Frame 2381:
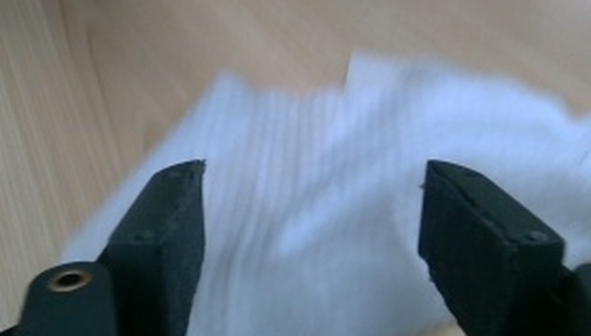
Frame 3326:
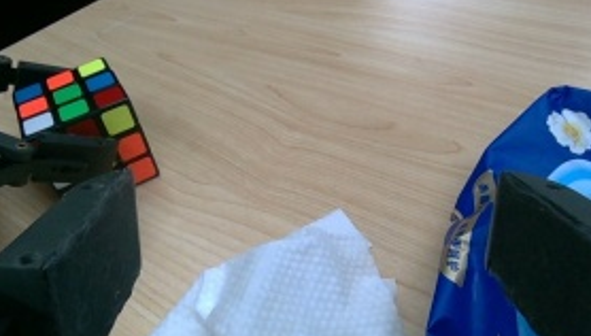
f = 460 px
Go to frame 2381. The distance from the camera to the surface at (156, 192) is 0.082 m.
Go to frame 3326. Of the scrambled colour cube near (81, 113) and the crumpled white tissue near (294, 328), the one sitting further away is the scrambled colour cube.
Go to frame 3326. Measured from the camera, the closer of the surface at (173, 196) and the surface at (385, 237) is the surface at (385, 237).
